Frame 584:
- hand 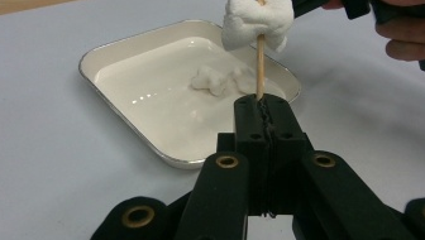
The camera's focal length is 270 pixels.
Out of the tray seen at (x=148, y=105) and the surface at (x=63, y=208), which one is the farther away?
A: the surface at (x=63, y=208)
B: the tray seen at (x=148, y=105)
B
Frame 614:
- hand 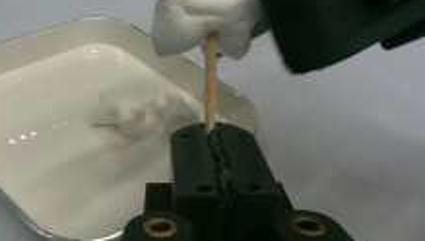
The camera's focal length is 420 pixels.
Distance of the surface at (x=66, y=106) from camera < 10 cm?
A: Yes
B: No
B
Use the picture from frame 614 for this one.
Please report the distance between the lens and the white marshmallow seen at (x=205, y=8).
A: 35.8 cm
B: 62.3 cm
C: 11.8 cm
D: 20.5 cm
C
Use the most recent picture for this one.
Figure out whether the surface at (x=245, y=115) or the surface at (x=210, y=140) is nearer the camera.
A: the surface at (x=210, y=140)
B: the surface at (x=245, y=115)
A
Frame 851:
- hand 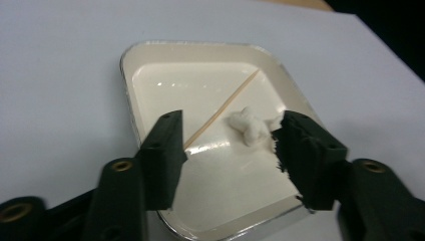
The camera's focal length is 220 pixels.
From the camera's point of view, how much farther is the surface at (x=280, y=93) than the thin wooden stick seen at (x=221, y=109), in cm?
3.0 cm
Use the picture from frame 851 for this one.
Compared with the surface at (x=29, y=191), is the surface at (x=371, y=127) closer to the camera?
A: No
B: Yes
A
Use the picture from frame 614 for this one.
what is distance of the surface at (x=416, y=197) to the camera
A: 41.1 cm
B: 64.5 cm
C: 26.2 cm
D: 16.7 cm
C
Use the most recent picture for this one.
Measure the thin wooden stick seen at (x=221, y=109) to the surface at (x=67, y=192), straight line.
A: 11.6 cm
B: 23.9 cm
A
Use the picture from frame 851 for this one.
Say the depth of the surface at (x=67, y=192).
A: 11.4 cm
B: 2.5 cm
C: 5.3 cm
A
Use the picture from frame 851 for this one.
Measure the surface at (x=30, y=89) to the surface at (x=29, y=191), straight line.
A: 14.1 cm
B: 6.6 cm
B
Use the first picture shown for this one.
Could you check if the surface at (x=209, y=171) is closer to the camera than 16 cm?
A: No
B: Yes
B
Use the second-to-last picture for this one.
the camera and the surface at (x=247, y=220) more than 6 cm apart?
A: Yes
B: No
A
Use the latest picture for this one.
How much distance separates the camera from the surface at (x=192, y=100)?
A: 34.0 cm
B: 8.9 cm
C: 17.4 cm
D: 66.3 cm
C
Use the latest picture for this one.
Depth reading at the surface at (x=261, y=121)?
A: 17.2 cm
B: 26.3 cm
A
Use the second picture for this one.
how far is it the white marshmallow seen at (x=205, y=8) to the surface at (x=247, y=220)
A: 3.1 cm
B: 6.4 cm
B
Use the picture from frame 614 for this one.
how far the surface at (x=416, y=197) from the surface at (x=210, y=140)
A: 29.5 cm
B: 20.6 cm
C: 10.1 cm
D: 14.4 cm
B
